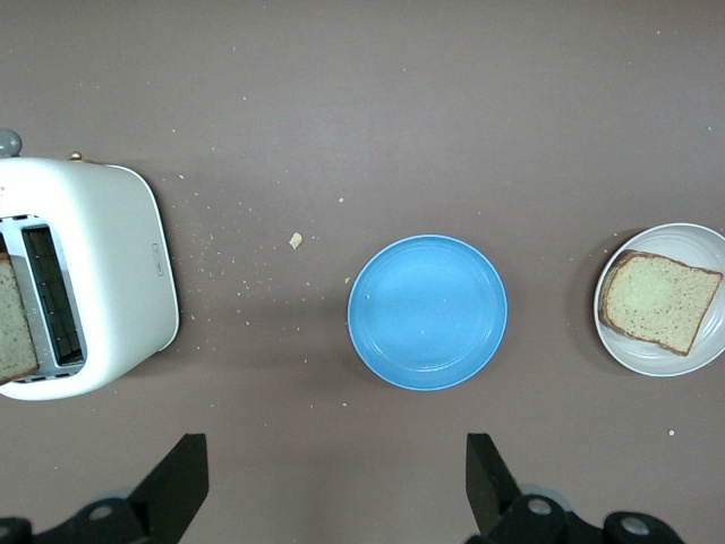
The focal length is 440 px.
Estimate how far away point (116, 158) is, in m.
0.53
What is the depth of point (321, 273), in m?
0.56
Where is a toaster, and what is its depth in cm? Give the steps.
Pixel: (82, 231)
Edge pixels: (89, 163), (89, 390)
Span in pixels = 390 − 163 = 227 px
Actual span ≈ 21.9 cm
Distance = focal length × actual span ÷ span in pixels = 440 × 21.9 ÷ 227 = 42.4 cm
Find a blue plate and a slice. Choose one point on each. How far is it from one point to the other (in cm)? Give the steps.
Blue plate: pixel (426, 308), depth ≈ 56.3 cm
Slice: pixel (655, 299), depth ≈ 55.3 cm
Gap in the image plane ≈ 29.0 cm
Depth gap = 56.3 − 55.3 = 1.0 cm
Total distance = √(gap in the image plane² + depth gap²) = √(29.0² + 1.0²) = 29.0 cm
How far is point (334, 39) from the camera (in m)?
0.51
